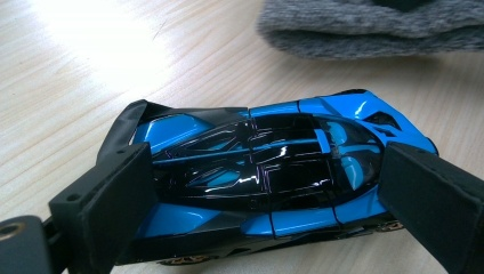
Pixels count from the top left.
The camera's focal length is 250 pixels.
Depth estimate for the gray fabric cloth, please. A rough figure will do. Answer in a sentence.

Along the camera's viewing axis, the gray fabric cloth is 145 mm out.

